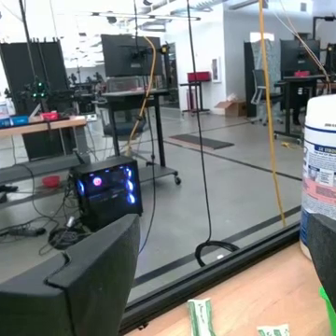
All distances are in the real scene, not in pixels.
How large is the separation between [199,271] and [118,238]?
11.94 inches

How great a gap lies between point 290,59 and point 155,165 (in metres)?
2.27

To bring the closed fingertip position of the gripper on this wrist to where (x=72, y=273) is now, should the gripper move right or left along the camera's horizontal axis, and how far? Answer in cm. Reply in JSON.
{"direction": "left", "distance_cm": 4.0}

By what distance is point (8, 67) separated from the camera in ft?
6.91

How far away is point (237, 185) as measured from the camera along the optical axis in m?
2.44

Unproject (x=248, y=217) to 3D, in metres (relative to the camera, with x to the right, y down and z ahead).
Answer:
(0.525, 0.323, 1.916)

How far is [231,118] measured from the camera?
5093 millimetres

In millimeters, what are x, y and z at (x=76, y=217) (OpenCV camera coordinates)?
(-634, 348, 2161)

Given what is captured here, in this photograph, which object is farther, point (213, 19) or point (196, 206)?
point (213, 19)

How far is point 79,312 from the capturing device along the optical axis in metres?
0.07

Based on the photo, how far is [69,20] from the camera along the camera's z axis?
13.621 ft

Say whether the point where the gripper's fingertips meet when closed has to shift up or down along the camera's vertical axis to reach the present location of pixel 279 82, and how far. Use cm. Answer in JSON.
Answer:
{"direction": "up", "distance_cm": 103.6}

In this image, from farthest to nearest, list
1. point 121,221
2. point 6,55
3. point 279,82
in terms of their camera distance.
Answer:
point 279,82, point 6,55, point 121,221

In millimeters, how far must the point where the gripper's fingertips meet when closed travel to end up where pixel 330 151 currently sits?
254

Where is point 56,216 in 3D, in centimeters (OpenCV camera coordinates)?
(-81.1, 35.3, 228.4)

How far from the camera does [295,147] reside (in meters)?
3.24

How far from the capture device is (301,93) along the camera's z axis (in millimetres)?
3566

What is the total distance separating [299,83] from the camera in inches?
138.71

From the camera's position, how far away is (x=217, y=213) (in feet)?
6.69

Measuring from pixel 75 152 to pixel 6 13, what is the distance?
3198 millimetres

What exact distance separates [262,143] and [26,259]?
2701mm

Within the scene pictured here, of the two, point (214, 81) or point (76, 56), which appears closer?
point (76, 56)

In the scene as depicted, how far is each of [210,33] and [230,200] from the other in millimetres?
3853

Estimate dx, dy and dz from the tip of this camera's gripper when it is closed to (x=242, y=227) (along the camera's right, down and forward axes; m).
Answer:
(0.439, 0.345, 1.717)

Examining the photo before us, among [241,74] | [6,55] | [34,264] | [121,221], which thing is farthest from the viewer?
[241,74]

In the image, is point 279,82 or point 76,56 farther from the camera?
point 76,56

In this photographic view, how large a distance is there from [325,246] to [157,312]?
27.9cm
